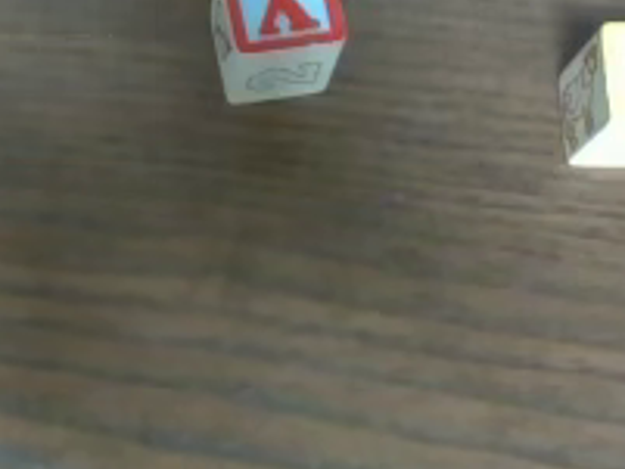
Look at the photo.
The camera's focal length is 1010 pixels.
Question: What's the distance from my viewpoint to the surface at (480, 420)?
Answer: Roughly 281 mm.

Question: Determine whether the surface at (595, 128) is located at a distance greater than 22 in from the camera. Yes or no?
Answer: No.

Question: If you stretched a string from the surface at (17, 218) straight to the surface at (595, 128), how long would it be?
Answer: Estimated: 161 mm.

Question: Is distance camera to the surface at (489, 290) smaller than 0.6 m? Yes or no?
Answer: Yes.

